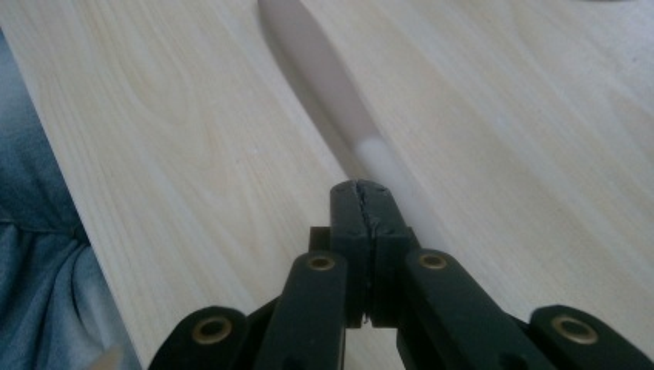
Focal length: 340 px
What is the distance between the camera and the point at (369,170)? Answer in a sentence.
The camera sees the point at (369,170) at a depth of 7.6 in.

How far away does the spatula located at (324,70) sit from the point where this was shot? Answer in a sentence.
From the look of it, the spatula located at (324,70) is 8.3 in from the camera.

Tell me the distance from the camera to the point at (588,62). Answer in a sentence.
The point at (588,62) has a depth from the camera of 8.4 in.

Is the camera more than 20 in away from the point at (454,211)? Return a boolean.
False

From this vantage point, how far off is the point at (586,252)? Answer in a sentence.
In this image, the depth of the point at (586,252) is roughly 7.2 in.

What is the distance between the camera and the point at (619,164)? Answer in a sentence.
The point at (619,164) appears at a camera distance of 7.6 in.

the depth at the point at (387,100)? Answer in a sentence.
In camera coordinates, the point at (387,100) has a depth of 8.2 in.

